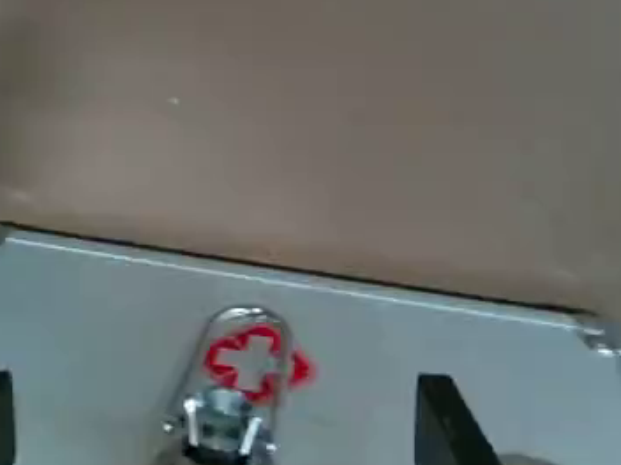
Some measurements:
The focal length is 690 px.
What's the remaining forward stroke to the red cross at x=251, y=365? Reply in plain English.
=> The axial distance from the jaws to the red cross at x=251, y=365 is 3.8cm.
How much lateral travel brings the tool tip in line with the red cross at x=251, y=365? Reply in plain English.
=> The sideways correction needed to align the end effector with the red cross at x=251, y=365 is 0.6cm right.
